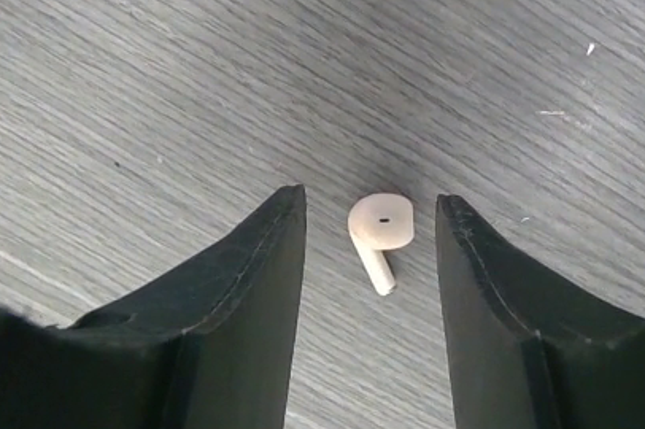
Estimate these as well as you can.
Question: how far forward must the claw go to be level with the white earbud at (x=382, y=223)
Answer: 0.4 inches

